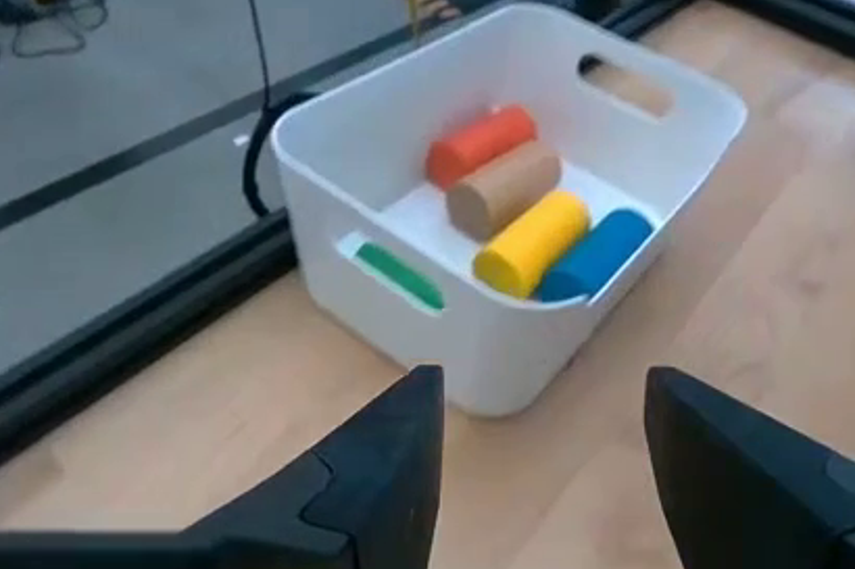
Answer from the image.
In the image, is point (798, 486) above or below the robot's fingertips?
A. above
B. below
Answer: B.
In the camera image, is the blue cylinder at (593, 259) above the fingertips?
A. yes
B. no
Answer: A.
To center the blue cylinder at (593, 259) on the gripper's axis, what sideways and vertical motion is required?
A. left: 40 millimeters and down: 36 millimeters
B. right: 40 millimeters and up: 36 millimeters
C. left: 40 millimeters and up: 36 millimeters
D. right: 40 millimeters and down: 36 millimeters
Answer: D.
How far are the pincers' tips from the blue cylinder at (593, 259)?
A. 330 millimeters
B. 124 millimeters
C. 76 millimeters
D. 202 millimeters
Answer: D.
